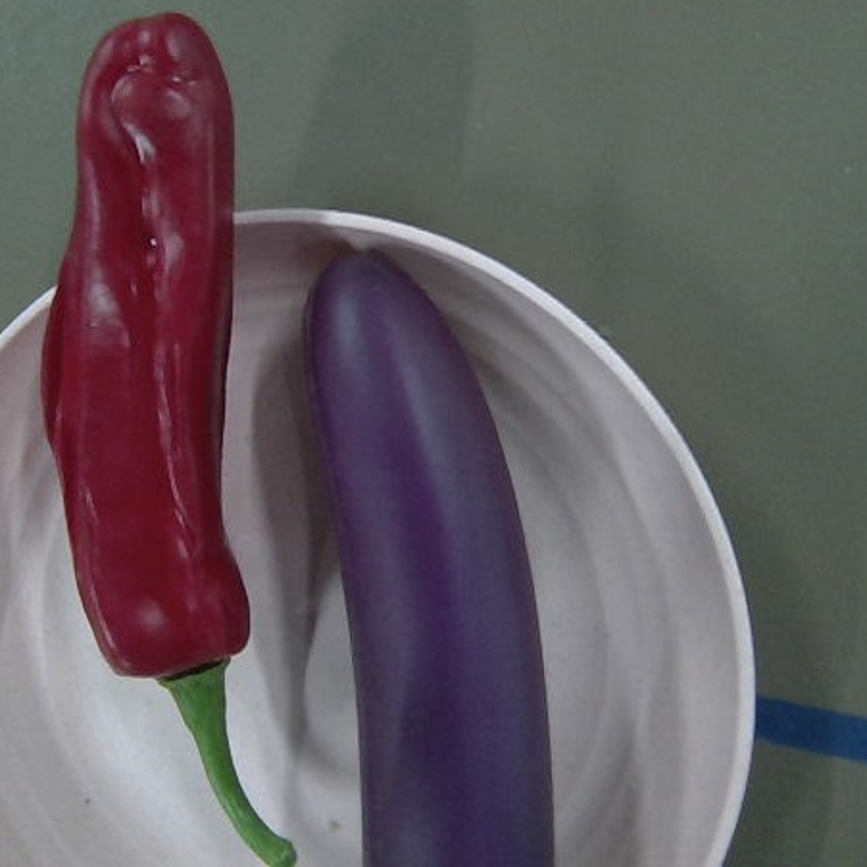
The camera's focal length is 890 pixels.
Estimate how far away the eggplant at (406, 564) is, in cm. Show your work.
Real span ~ 3.8 cm
Opposite edges: (341, 572), (526, 550)
Span in the image = sqrt((526 - 341)**2 + (572 - 550)**2) = 186 px
Depth = focal length * real span / span in the image = 890 * 3.8 / 186 = 18.2 cm
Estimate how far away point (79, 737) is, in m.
0.234
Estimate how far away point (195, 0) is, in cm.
22.9
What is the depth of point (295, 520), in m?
0.219
